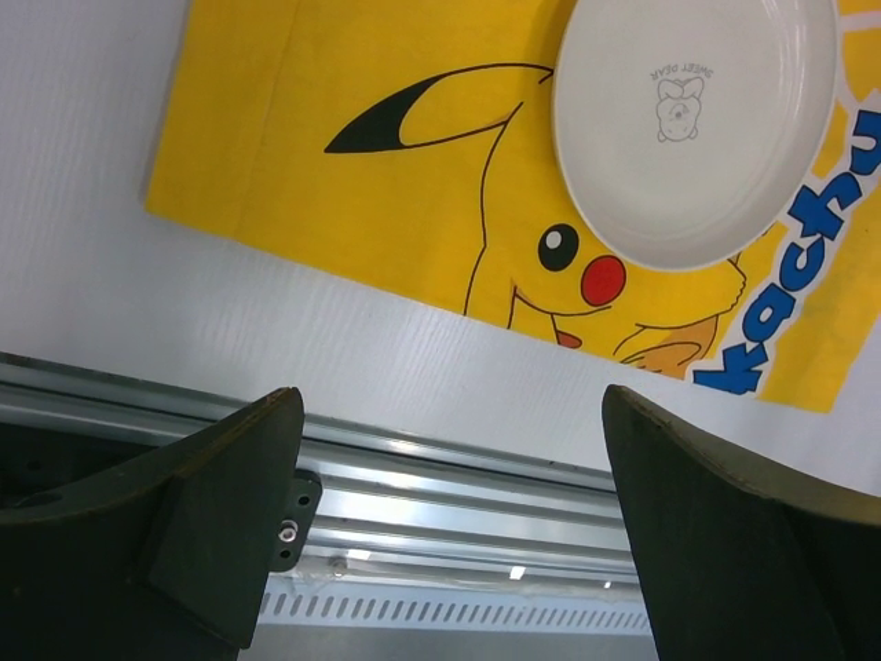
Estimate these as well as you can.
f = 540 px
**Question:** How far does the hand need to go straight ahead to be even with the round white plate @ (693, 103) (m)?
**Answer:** 0.238 m

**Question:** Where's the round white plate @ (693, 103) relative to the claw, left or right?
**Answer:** Right

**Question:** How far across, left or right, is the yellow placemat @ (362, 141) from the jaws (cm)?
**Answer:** 4.6 cm left

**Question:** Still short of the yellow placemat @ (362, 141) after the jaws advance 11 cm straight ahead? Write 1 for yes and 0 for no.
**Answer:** 1

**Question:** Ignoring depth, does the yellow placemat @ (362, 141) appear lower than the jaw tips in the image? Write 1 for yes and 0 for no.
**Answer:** 0

